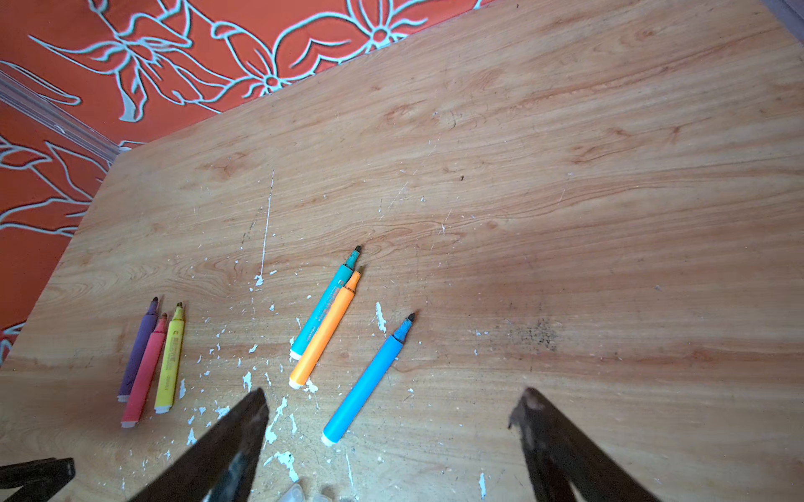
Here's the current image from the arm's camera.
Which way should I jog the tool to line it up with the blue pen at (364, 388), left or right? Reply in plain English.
To line up with the blue pen at (364, 388), the gripper must shift left.
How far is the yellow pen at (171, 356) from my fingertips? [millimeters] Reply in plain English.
The distance from the fingertips to the yellow pen at (171, 356) is 370mm.
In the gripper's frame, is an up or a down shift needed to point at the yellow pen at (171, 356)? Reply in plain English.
In the gripper's frame, the vertical direction toward the yellow pen at (171, 356) is down.
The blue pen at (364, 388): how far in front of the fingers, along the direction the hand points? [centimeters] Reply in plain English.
The fingertips would come level with the blue pen at (364, 388) after a forward move of 9.9cm.
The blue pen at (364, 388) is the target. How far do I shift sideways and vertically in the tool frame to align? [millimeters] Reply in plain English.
To line the gripper up with the blue pen at (364, 388) in its own frame, it should move 22mm left and 122mm down.
